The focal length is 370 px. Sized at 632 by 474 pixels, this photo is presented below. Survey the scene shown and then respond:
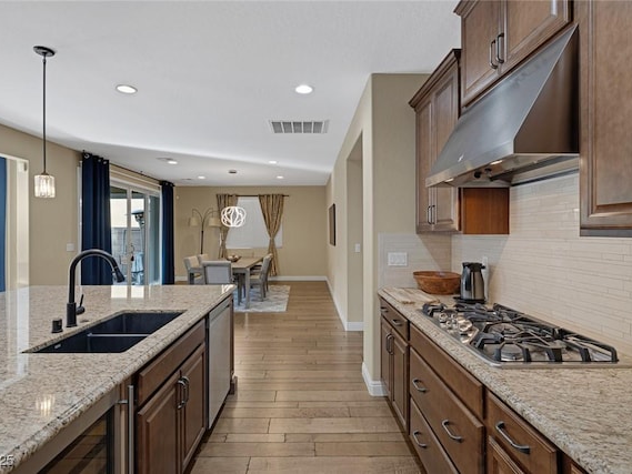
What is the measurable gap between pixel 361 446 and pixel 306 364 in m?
1.42

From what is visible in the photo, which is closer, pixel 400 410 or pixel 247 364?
pixel 400 410

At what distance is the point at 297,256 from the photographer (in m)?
10.1

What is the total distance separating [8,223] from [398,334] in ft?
17.1

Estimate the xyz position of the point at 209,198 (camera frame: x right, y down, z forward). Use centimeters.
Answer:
(-295, -107, 1001)

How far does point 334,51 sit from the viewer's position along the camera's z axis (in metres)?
2.60

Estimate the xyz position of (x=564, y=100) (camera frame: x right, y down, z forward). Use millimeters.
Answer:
(832, -458, 1248)

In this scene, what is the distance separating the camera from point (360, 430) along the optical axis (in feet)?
8.11

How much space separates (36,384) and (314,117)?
142 inches

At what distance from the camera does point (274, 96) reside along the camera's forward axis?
11.2ft

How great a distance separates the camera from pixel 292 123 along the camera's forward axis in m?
4.29

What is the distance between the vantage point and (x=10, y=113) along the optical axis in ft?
12.6

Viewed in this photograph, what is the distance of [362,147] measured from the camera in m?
3.84

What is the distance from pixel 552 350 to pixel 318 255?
885cm

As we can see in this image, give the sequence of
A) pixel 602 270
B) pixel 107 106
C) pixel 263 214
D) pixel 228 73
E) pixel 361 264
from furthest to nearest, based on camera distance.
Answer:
pixel 263 214, pixel 361 264, pixel 107 106, pixel 228 73, pixel 602 270

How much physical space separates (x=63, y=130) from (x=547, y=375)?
5438 millimetres

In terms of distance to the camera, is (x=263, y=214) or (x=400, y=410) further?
(x=263, y=214)

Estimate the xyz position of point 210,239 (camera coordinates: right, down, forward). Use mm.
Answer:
(-2920, 61, 10019)

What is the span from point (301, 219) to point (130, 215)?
430cm

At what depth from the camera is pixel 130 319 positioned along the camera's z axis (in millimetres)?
2033

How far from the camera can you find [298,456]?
2.18m

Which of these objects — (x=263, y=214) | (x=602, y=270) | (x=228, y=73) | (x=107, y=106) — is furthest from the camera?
(x=263, y=214)

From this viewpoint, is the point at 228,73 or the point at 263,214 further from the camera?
the point at 263,214
